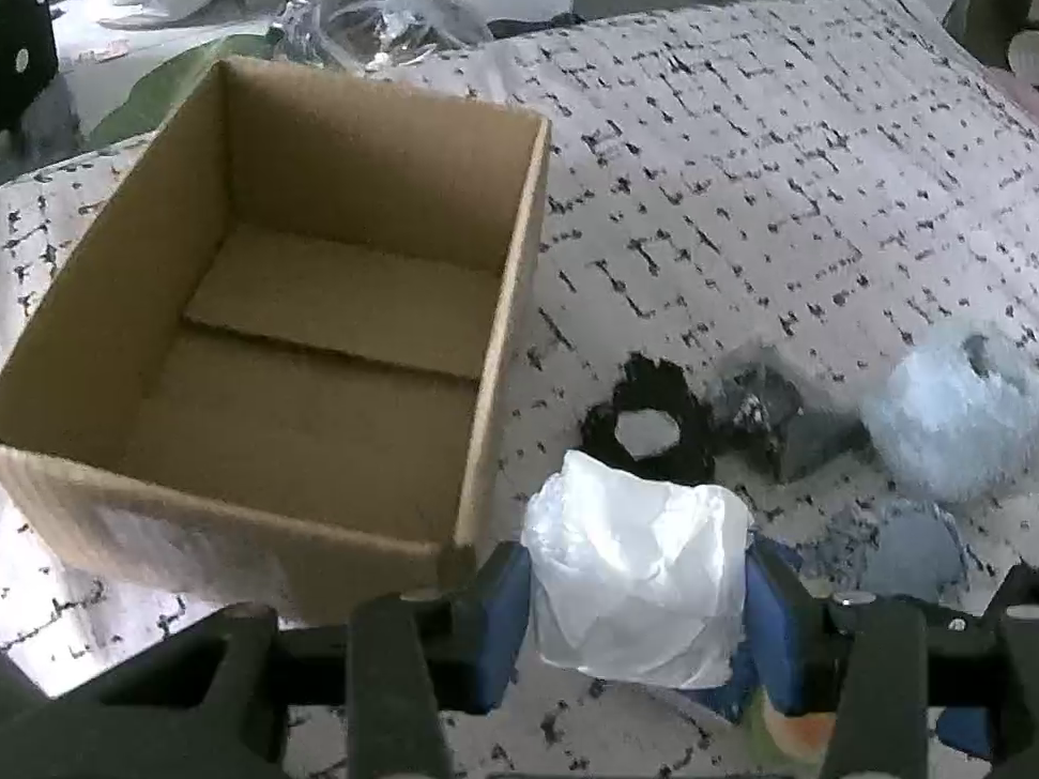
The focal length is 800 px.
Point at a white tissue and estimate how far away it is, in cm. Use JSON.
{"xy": [638, 567], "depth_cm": 13.1}
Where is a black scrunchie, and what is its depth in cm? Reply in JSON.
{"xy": [656, 384], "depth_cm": 35.2}
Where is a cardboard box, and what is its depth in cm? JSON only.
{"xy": [251, 388], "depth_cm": 31.1}
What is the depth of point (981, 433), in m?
0.32
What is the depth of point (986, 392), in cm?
32.3
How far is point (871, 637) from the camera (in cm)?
8.9
